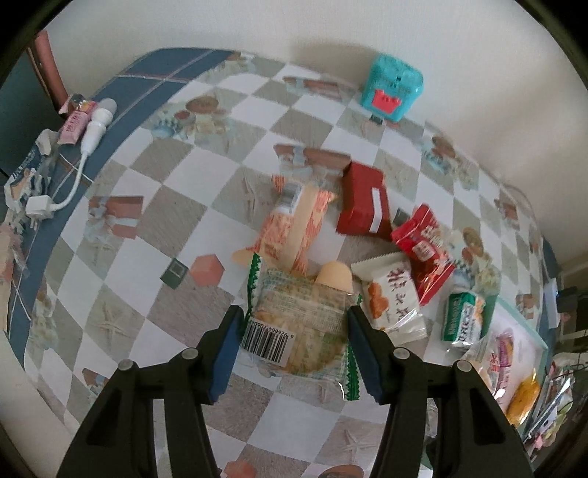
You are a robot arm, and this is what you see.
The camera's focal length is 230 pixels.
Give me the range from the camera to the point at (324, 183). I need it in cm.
23.6 cm
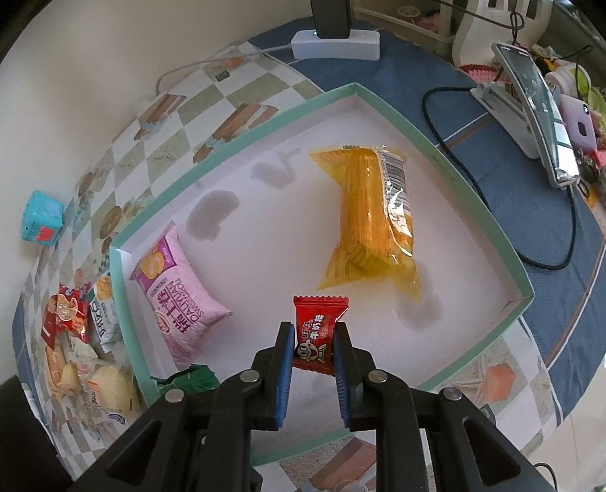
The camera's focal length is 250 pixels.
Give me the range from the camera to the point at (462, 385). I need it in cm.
12.9 cm
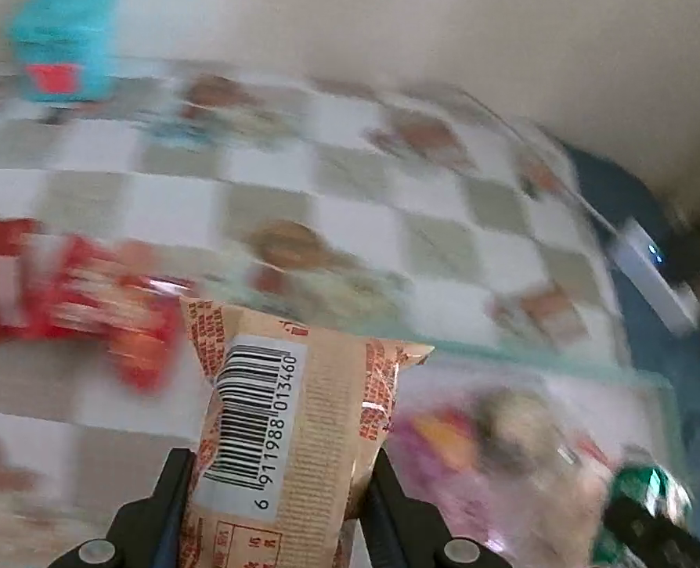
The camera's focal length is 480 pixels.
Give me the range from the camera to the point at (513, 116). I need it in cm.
50.4 cm
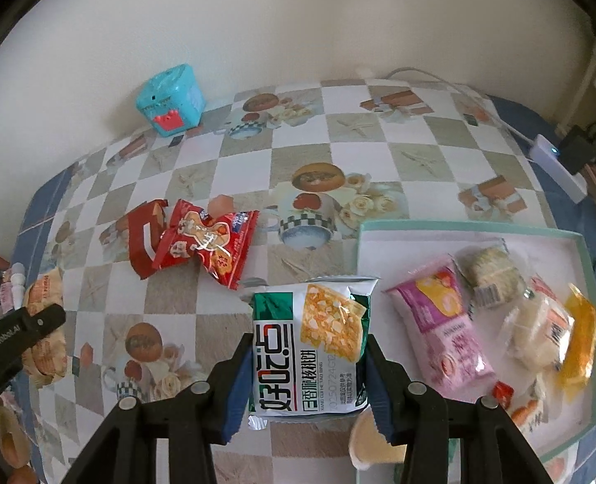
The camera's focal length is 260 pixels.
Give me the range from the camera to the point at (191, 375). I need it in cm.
18.6 cm
